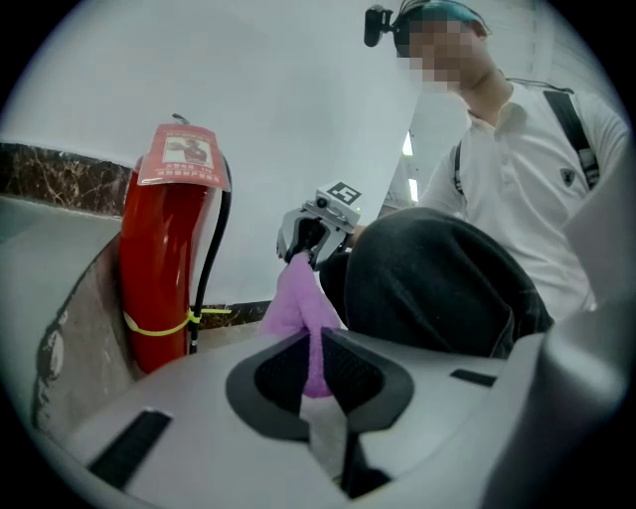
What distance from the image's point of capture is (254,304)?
0.458 m

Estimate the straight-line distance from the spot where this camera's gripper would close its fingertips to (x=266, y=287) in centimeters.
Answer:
43.1

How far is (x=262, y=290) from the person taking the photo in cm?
48.7

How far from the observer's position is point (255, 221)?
14.92 inches

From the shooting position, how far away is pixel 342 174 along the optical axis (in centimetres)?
54.0

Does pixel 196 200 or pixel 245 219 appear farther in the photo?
pixel 245 219

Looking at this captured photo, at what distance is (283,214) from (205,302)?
0.342 meters

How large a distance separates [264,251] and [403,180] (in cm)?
400.7

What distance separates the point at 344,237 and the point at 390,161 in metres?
0.873

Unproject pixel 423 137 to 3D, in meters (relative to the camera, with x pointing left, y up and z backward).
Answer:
(-2.242, 2.477, -2.262)

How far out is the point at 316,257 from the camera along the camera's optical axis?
0.628ft

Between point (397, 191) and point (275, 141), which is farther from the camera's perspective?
point (397, 191)

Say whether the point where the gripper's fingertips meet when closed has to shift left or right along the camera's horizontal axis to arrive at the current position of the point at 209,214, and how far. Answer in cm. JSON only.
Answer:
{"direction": "left", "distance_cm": 25.3}

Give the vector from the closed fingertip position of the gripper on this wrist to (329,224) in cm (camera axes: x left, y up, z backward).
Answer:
(-1.2, 10.5, -13.6)

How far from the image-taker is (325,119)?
0.379 metres

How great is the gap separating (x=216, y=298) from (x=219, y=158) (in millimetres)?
369

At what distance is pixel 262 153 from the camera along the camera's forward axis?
314mm

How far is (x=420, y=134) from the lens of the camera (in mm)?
2260

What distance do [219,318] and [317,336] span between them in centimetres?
41.1

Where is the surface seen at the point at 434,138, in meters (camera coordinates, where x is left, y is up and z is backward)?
(-2.415, 2.400, -2.126)

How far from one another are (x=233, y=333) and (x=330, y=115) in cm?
74.6

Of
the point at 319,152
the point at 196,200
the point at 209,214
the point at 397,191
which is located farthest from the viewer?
the point at 397,191

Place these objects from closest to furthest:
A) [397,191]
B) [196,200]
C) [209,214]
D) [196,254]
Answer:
[196,200] → [196,254] → [209,214] → [397,191]

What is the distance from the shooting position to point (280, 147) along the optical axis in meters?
0.338

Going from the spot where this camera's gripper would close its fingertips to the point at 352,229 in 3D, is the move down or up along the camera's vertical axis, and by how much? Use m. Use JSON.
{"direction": "up", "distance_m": 0.099}

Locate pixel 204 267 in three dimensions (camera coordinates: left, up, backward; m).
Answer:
(0.182, -0.021, -0.207)
